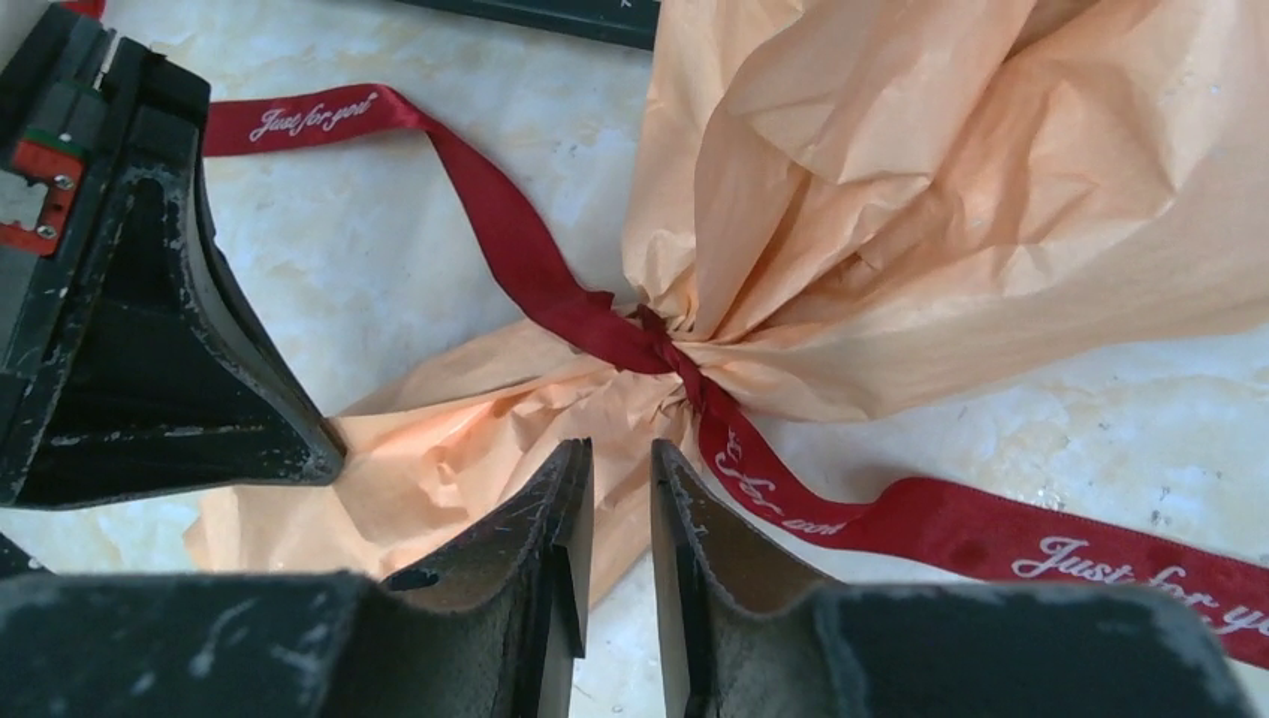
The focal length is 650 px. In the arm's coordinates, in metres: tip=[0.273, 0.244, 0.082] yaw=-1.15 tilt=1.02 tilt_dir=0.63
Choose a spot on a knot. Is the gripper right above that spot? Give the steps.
Knot: pixel (680, 365)
Going straight down, the gripper lands at: (686, 449)
Error right in the image ≈ 0.006 m
Error up in the image ≈ 0.024 m
Image right, in the arm's axes = (cos(yaw), sin(yaw)) = (cos(-1.15), sin(-1.15)) = (0.408, -0.913)
Image up, in the arm's axes = (-sin(yaw), cos(yaw)) = (0.913, 0.408)
Move = error right · image right + error up · image up = 0.006 · (0.408, -0.913) + 0.024 · (0.913, 0.408) = (0.024, 0.004) m
New position = tip + move = (0.273, 0.244) + (0.024, 0.004) = (0.297, 0.248) m
Distance to move = √(0.024² + 0.004²) = 0.024 m
Lined up (within 0.02 m)? 0.024 ≥ 0.02, so no
